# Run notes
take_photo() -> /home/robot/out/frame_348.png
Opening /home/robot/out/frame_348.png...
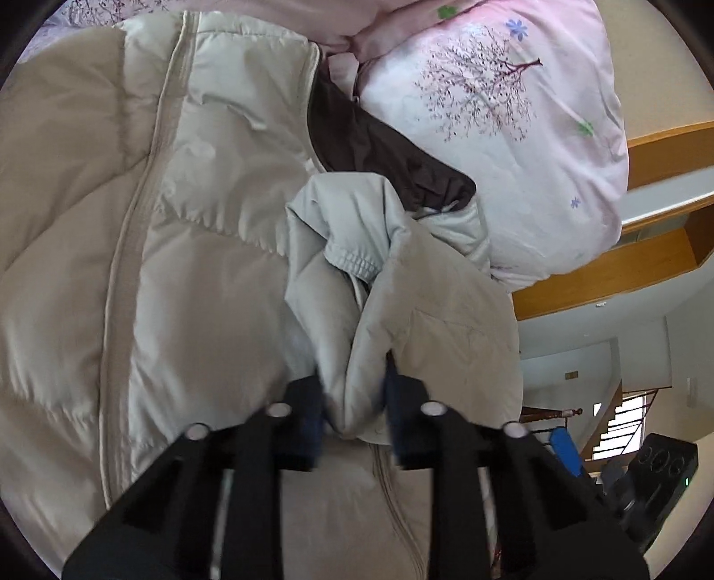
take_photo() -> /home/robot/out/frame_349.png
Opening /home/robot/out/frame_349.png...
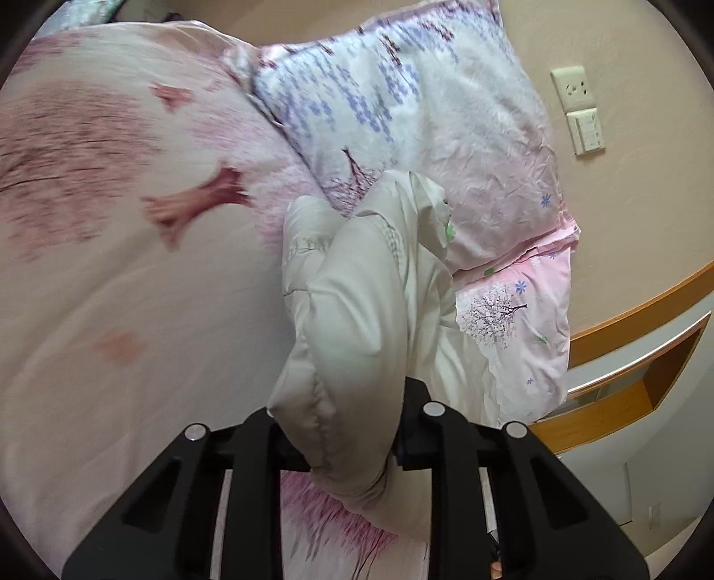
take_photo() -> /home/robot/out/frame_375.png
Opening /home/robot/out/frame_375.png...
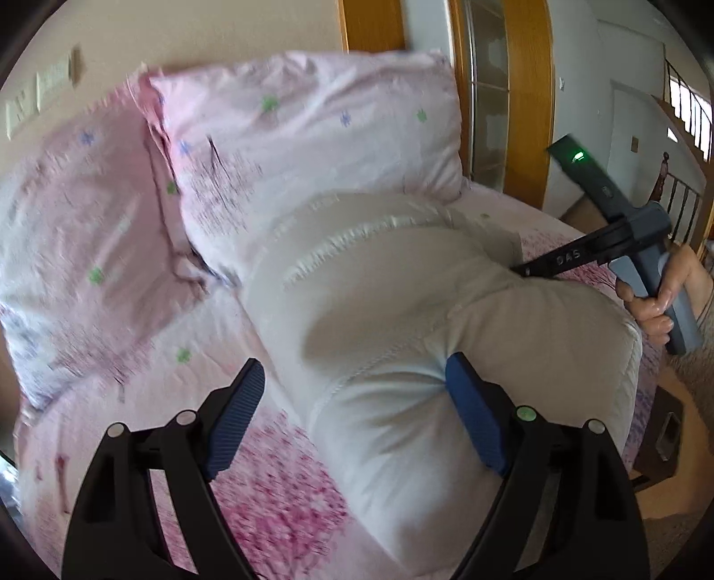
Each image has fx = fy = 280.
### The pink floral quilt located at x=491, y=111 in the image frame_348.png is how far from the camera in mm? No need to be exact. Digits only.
197

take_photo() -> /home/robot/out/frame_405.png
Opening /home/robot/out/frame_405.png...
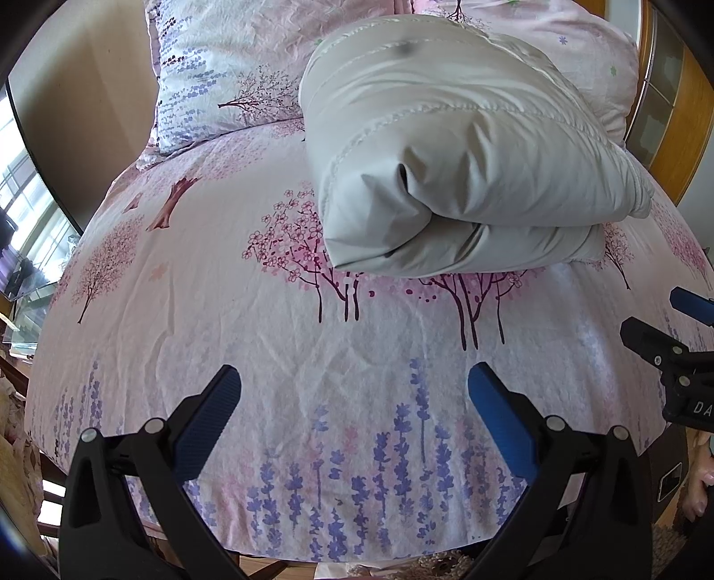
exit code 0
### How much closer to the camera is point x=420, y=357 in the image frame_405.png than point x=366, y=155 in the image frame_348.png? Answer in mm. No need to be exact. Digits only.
50

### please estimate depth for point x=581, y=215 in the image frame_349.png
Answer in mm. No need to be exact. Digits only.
417

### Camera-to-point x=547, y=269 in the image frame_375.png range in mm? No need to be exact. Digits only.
173

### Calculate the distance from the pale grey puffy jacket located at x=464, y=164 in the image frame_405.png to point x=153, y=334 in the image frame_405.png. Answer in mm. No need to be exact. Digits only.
230

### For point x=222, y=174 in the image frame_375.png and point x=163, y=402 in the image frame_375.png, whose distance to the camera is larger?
point x=222, y=174 in the image frame_375.png

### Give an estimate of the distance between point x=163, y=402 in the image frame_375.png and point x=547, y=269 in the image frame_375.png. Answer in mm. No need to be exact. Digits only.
401

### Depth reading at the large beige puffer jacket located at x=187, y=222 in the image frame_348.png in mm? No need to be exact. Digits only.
101

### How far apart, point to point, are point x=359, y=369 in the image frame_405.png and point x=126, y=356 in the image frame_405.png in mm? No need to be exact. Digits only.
190

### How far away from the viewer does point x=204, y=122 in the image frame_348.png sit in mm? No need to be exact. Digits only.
107

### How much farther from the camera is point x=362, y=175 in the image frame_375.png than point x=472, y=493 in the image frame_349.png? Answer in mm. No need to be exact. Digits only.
330

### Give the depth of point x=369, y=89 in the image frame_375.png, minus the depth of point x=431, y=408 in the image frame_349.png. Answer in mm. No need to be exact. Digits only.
246

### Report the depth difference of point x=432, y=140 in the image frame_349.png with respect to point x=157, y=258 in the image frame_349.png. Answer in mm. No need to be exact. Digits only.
169

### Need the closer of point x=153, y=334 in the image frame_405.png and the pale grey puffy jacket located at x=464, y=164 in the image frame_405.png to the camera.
pale grey puffy jacket located at x=464, y=164 in the image frame_405.png

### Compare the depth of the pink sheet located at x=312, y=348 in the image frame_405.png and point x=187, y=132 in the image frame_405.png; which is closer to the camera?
pink sheet located at x=312, y=348 in the image frame_405.png

